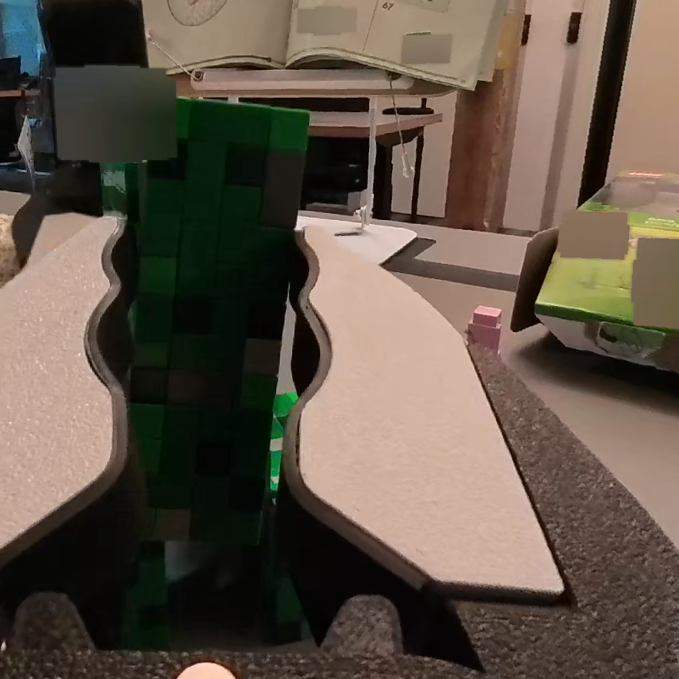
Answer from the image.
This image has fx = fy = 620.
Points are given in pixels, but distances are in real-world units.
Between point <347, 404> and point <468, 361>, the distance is 2.1 cm.
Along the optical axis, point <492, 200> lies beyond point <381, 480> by 260.5 cm.
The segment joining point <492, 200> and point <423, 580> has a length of 274.8 cm.
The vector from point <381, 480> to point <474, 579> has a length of 1.4 cm.
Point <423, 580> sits 6.8 cm from the camera.
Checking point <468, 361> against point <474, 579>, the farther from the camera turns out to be point <468, 361>.
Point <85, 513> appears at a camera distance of 6.6 cm.
